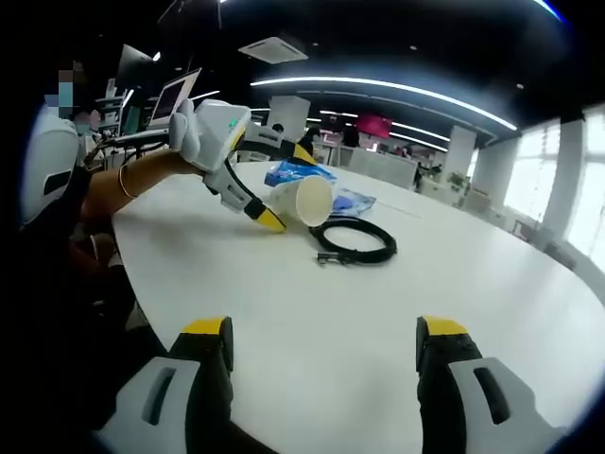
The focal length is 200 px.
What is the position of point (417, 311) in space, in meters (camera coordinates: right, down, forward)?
(0.103, 0.086, 0.187)

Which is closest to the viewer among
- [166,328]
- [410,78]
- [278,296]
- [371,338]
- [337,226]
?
[166,328]

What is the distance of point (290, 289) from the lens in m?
0.187

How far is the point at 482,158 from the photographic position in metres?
4.041

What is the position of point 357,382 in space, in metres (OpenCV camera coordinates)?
(0.025, 0.105, 0.109)

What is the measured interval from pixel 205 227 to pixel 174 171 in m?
0.094

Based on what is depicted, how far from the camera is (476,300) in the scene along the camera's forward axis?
214 millimetres

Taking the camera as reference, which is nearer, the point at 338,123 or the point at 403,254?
the point at 403,254

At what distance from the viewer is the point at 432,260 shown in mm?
306

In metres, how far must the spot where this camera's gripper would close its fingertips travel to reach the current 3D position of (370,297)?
0.083

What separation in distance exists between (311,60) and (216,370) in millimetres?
4622

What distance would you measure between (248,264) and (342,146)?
275.9 centimetres

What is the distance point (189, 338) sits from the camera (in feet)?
0.237

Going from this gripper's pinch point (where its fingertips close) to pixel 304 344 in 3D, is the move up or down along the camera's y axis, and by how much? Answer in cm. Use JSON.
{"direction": "down", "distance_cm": 3.0}

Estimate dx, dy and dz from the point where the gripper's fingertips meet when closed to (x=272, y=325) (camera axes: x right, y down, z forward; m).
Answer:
(-0.050, 0.020, 0.016)

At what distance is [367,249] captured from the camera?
298 millimetres

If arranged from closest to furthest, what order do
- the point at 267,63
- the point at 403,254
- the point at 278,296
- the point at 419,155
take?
the point at 278,296 < the point at 403,254 < the point at 267,63 < the point at 419,155

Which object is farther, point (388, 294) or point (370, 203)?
point (370, 203)

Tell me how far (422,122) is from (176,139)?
5.923m

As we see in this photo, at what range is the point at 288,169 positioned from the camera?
0.403 m

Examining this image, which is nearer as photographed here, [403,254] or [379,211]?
[403,254]

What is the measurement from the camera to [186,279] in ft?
0.525

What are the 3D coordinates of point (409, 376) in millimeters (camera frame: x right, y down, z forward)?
(67, 112, 113)

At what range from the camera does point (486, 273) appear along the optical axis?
0.295m

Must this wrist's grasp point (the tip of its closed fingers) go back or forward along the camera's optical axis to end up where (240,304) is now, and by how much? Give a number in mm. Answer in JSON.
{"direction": "forward", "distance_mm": 28}

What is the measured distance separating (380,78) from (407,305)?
4508mm

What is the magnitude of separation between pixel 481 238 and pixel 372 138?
3.289 metres
